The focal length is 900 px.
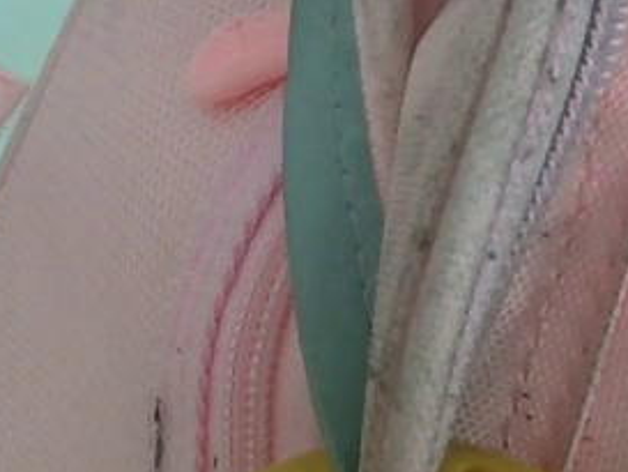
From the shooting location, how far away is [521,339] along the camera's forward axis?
96 millimetres

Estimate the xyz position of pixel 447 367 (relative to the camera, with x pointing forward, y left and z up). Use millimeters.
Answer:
(77, -11, -11)

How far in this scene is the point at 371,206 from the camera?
0.308 ft

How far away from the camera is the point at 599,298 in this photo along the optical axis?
0.096 meters

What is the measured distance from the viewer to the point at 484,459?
0.087m

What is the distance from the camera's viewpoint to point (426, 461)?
0.077 m

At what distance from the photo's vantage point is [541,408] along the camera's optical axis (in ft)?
0.314

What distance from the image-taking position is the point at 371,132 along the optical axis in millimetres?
98

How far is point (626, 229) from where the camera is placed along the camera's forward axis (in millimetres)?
96

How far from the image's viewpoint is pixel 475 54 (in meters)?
0.083

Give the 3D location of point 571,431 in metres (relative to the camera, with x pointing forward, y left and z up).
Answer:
(0.095, -0.027, -0.020)
